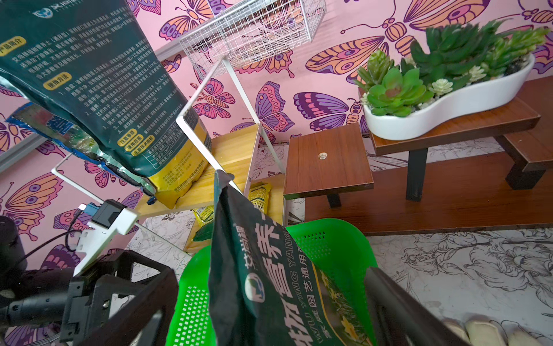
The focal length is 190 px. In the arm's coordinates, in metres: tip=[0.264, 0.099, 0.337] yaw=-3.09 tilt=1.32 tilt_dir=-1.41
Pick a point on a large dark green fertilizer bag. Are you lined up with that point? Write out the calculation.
Large dark green fertilizer bag: at (275, 300)
Where the gripper would land, going straight down: (322, 333)
Gap right in the image ≈ -0.022 m
Gap up in the image ≈ 0.011 m
Image right, in the arm's axes = (cos(yaw), sin(yaw)) = (cos(-3.09), sin(-3.09)) = (-0.999, -0.052)
Image up, in the arm's axes = (-sin(yaw), cos(yaw)) = (0.052, -0.999)
Move = gap right × image right + gap up × image up = -0.022 × (-0.999, -0.052) + 0.011 × (0.052, -0.999) = (0.023, -0.010) m
New position = tip + move = (0.264, 0.099) + (0.023, -0.010) = (0.287, 0.089) m
Distance to move = √(0.023² + (-0.010)²) = 0.025 m
Lined up (within 0.02 m)? 0.025 ≥ 0.02, so no
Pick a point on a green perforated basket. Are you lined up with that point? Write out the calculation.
Green perforated basket: at (333, 243)
Where the gripper would land, going straight down: (322, 333)
Gap right in the image ≈ 0.015 m
Gap up in the image ≈ 0.153 m
Image right, in the arm's axes = (cos(yaw), sin(yaw)) = (cos(-3.09), sin(-3.09)) = (-0.999, -0.052)
Image up, in the arm's axes = (-sin(yaw), cos(yaw)) = (0.052, -0.999)
Move = gap right × image right + gap up × image up = 0.015 × (-0.999, -0.052) + 0.153 × (0.052, -0.999) = (-0.007, -0.154) m
New position = tip + move = (0.264, 0.099) + (-0.007, -0.154) = (0.257, -0.055) m
Distance to move = √((-0.007)² + (-0.154)²) = 0.154 m
Lined up (within 0.02 m)? 0.154 ≥ 0.02, so no
